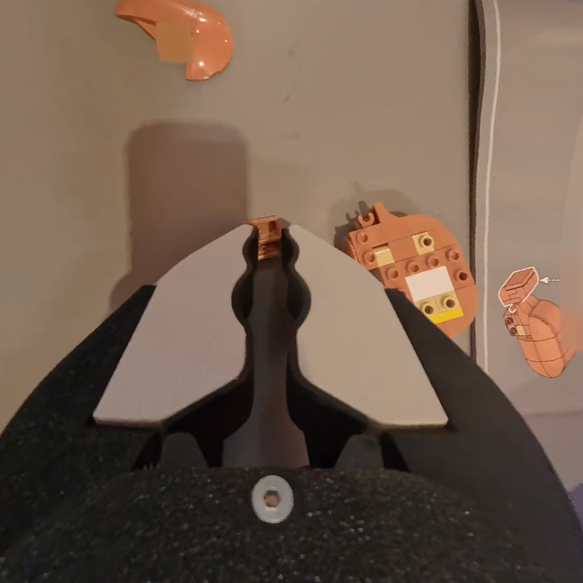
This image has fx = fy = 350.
Q1. how far away is the point at <561, 12> from the camera in this shot
A1. 149 mm.

Q2. The point at <53, 405>: more than 27 mm from the lens or not?
A2. Yes.

Q3. Does the point at <559, 502> appear closer to the camera than the point at <407, 197> in this picture?
A3. Yes.

Q4. How far off is the point at <433, 361> from whoever took this picture?
A4. 79 mm.

Q5. Between the point at <195, 94> and the point at <559, 502>, how far is it?
A5. 158 mm.

Q6. I'm trying to figure out if the point at <419, 413> or the point at <195, 94> is closer to the camera. Which?
A6. The point at <419, 413>.

Q7. If you stretched a string from the point at <407, 197> straight to the point at <561, 12>, how long would it be?
A7. 105 mm.

